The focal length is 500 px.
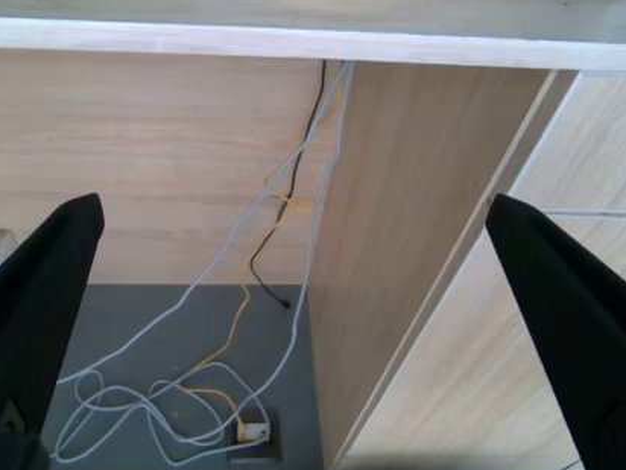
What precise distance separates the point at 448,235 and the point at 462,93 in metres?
0.130

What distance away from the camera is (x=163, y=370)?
1138 mm

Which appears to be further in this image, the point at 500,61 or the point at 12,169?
the point at 12,169

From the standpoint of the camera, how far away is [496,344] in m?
0.586

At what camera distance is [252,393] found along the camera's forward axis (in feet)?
3.709

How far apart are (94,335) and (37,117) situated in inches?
21.03

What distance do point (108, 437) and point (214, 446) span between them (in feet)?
0.734

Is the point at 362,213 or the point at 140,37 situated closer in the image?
the point at 140,37

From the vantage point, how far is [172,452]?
1.039 m

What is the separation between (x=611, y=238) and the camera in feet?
1.464

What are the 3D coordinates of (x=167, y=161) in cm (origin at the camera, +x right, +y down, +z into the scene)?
(-28.3, -14.2, 97.7)

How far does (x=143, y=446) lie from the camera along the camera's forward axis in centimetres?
104.2

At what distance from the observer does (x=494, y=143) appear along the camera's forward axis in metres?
0.418

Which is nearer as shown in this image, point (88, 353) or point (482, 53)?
point (482, 53)

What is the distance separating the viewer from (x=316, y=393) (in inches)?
45.31

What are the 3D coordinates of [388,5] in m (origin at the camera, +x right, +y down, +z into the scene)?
(0.044, -0.135, 0.306)

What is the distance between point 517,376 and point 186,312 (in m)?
0.800

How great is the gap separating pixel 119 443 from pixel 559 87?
103.8cm

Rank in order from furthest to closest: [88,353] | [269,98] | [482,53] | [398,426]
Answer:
1. [88,353]
2. [269,98]
3. [398,426]
4. [482,53]

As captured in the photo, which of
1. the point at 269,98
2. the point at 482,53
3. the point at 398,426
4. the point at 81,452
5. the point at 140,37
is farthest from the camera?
the point at 81,452

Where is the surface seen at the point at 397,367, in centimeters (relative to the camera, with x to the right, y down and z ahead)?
(10.1, 16.1, 63.8)

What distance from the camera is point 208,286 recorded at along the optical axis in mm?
1281

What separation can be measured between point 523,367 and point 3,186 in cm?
98.1
